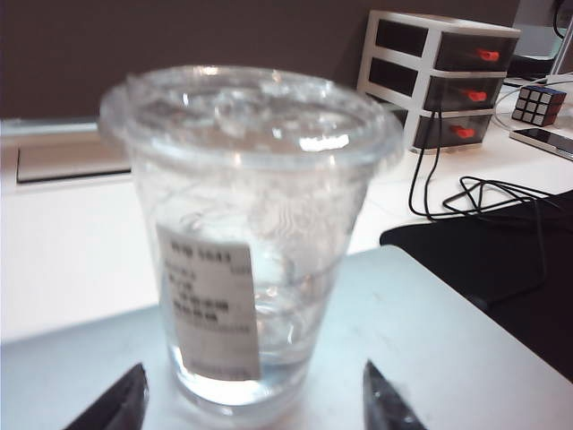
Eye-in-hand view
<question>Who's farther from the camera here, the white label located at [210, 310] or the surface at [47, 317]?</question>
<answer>the surface at [47, 317]</answer>
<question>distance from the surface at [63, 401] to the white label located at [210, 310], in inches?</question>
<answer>around 3.5 in</answer>
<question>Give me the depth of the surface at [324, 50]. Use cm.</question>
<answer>around 58.2 cm</answer>
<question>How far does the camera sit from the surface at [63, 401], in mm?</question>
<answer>around 169 mm</answer>
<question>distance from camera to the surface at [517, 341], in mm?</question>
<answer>around 229 mm</answer>
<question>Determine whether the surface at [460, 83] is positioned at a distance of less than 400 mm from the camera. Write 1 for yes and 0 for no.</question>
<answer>0</answer>
